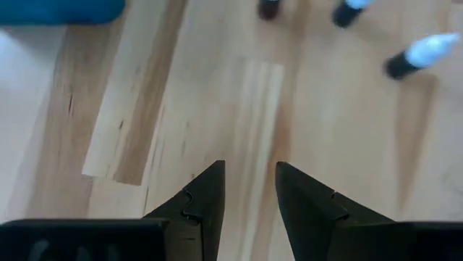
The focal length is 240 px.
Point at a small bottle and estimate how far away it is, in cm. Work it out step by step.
Pixel: (430, 48)
Endpoints: (417, 40), (428, 67)
Span in pixels = sqrt((428 - 417)**2 + (67 - 40)**2) = 29 px
Actual span ~ 2.0 cm
Depth = focal length * actual span / span in pixels = 240 * 2.0 / 29 = 16.6 cm
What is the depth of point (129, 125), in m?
0.182
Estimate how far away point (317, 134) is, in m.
0.188
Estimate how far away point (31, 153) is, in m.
0.176
